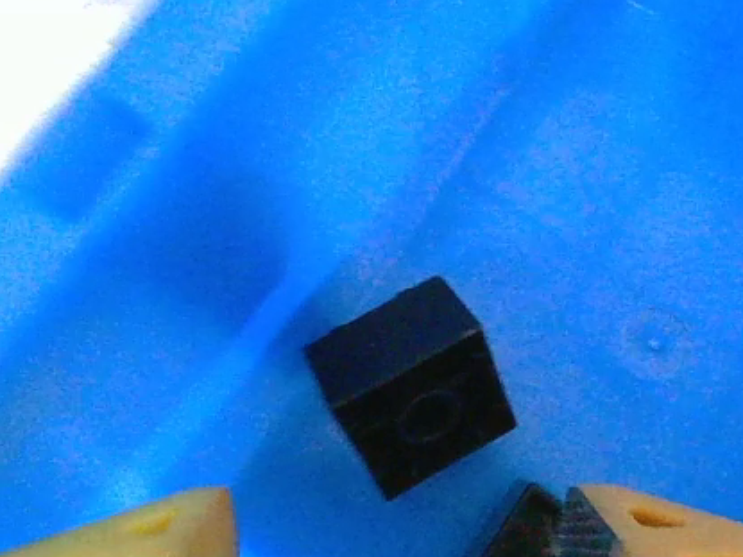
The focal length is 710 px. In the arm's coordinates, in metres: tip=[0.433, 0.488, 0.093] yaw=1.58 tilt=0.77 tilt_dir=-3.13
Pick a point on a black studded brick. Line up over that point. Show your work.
Black studded brick: pixel (407, 375)
Where the gripper would land: (400, 509)
Gap right in the image ~ 0.001 m
Gap up in the image ~ 0.025 m
Image right, in the arm's axes = (cos(yaw), sin(yaw)) = (cos(1.58), sin(1.58)) = (-0.009, 1.000)
Image up, in the arm's axes = (-sin(yaw), cos(yaw)) = (-1.000, -0.009)
Move = gap right * image right + gap up * image up = 0.001 * (-0.009, 1.000) + 0.025 * (-1.000, -0.009) = (-0.025, 0.001) m
Goal = tip + move = (0.433, 0.488) + (-0.025, 0.001) = (0.408, 0.489) m
Length of the move = sqrt((-0.025)**2 + 0.001**2) = 0.025 m
Lined up before the move (within 0.02 m)? 0.025 >= 0.02, so no
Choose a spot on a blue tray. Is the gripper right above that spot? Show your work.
Blue tray: pixel (634, 83)
Where the gripper would land: (400, 509)
Gap right in the image ~ 0.061 m
Gap up in the image ~ 0.103 m
Image right, in the arm's axes = (cos(yaw), sin(yaw)) = (cos(1.58), sin(1.58)) = (-0.009, 1.000)
Image up, in the arm's axes = (-sin(yaw), cos(yaw)) = (-1.000, -0.009)
Move = gap right * image right + gap up * image up = 0.061 * (-0.009, 1.000) + 0.103 * (-1.000, -0.009) = (-0.104, 0.060) m
Goal = tip + move = (0.433, 0.488) + (-0.104, 0.060) = (0.329, 0.548) m
Length of the move = sqrt((-0.104)**2 + 0.060**2) = 0.120 m
Lined up (within 0.02 m)? 0.120 >= 0.02, so no
